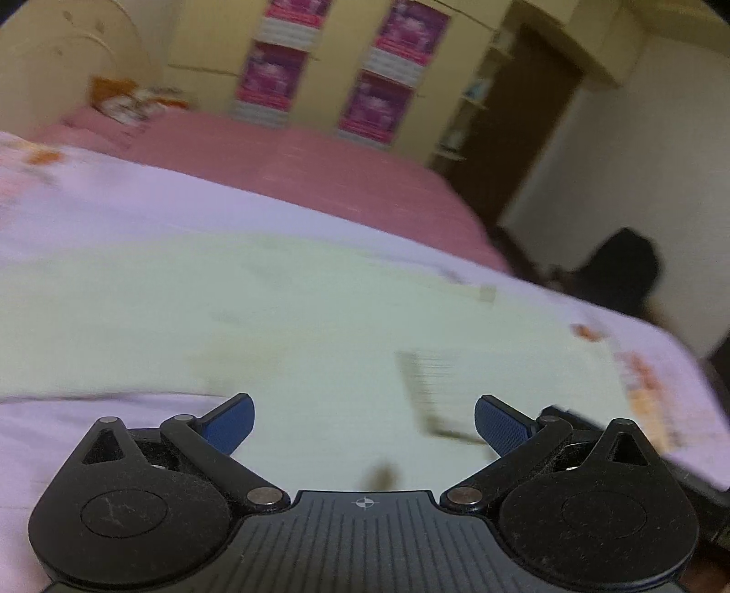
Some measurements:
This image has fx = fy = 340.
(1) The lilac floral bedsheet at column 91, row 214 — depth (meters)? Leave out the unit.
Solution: 0.200
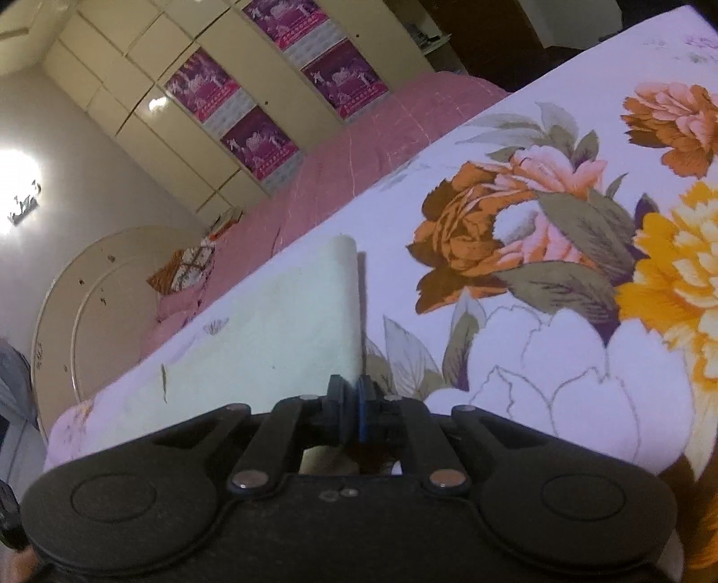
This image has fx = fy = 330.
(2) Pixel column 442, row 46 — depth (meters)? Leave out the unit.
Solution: 1.954
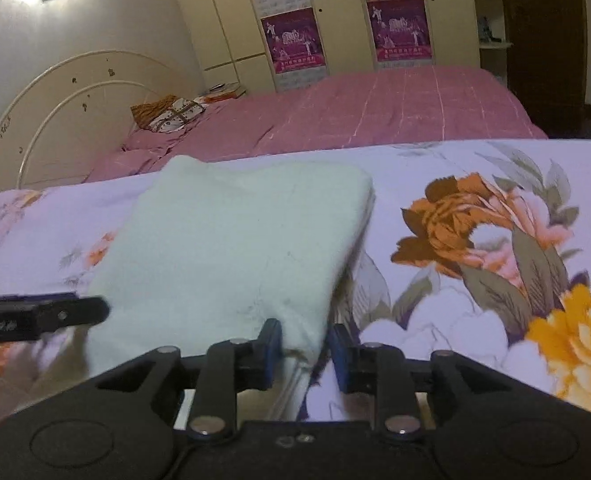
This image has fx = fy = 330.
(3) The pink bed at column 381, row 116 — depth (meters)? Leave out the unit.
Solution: 1.093
